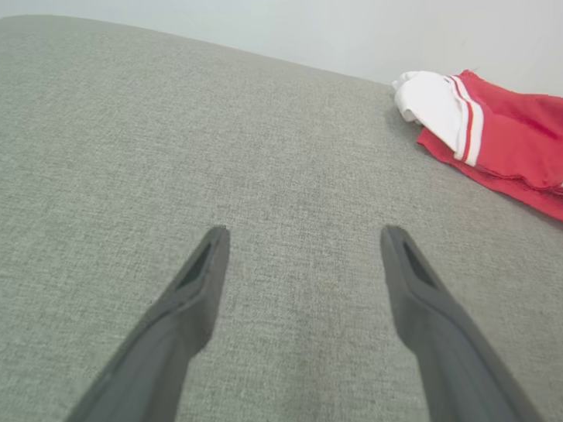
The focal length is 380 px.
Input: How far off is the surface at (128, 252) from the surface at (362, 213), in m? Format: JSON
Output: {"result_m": 0.12}
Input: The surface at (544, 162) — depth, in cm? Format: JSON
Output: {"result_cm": 26}
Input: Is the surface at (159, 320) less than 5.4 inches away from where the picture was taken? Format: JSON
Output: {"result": true}
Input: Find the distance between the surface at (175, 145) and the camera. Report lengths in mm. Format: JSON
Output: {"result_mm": 234}
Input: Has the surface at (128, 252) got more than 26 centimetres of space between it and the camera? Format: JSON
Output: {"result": false}
